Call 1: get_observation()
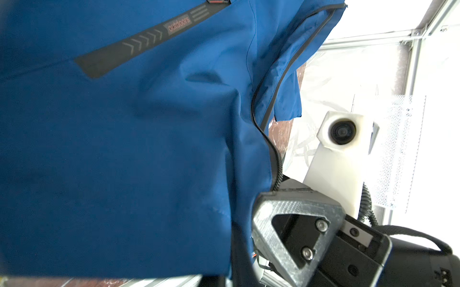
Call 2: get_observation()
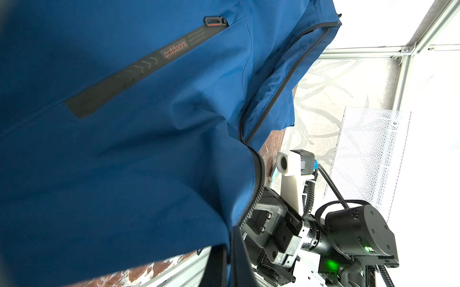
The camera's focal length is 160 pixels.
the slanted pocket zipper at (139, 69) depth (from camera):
13.2 cm
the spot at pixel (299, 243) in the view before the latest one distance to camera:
12.2 cm
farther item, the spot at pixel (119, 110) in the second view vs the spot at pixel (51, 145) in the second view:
The spot at pixel (119, 110) in the second view
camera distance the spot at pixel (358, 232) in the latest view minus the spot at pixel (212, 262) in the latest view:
14.3 cm
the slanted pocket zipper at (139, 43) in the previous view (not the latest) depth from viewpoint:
11.7 cm
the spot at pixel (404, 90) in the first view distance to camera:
60.3 cm
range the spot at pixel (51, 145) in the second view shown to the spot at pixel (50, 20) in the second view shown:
6.6 cm
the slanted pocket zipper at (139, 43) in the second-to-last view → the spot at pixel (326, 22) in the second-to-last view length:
29.6 cm
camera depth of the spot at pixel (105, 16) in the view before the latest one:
10.3 cm
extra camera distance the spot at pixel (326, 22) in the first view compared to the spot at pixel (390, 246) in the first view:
15.4 cm
